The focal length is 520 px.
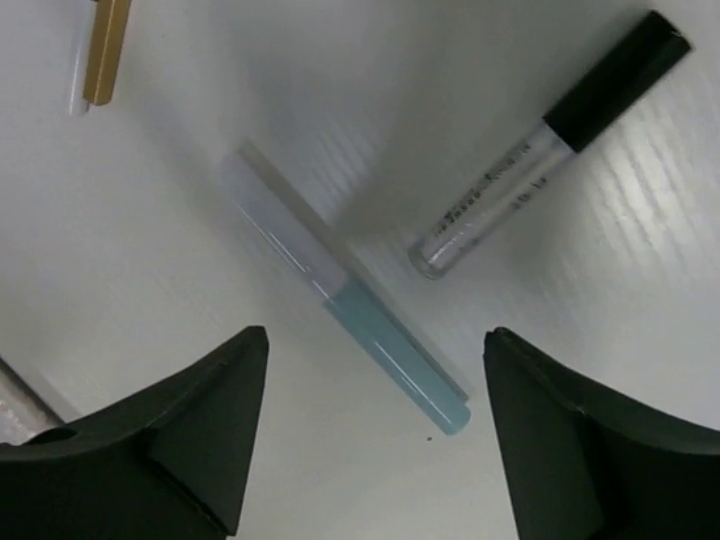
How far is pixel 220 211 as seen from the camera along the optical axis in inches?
7.15

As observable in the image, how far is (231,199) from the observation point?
0.18 m

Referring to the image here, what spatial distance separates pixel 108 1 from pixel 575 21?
0.436ft

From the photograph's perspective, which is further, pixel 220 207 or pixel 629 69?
pixel 220 207

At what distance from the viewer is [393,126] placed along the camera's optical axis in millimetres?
151

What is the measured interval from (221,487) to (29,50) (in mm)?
156

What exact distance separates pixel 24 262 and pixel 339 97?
15.9 cm

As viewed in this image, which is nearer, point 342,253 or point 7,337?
point 342,253

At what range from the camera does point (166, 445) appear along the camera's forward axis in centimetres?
8.2

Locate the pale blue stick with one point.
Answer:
(346, 289)

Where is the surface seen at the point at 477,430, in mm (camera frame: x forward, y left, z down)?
(198, -46, 62)

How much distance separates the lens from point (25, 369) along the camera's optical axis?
0.26 metres

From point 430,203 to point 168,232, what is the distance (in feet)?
0.32

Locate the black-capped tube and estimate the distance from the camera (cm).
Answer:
(551, 140), 13.1 cm

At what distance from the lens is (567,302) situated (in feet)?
0.53

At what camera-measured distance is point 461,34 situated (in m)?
0.13

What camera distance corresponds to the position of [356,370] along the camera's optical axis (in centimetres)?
20.0

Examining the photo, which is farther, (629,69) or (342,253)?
(342,253)

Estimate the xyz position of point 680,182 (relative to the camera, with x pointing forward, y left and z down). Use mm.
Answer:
(136, -88, -24)
